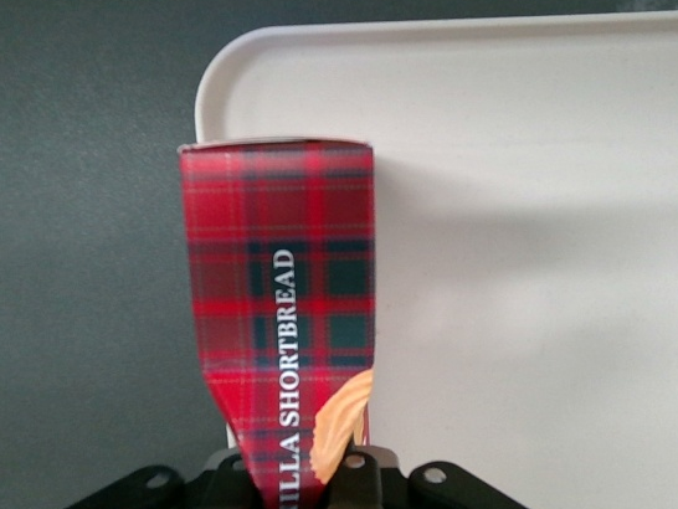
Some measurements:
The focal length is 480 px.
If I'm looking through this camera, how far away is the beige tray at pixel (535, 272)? 218 millimetres
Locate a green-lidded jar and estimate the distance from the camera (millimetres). No green-lidded jar in view, so I can't say.
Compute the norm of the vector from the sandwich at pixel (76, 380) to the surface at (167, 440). I'd need a view that shows the sandwich, and this one doesn't.
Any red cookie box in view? yes
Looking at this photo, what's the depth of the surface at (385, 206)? 211 millimetres
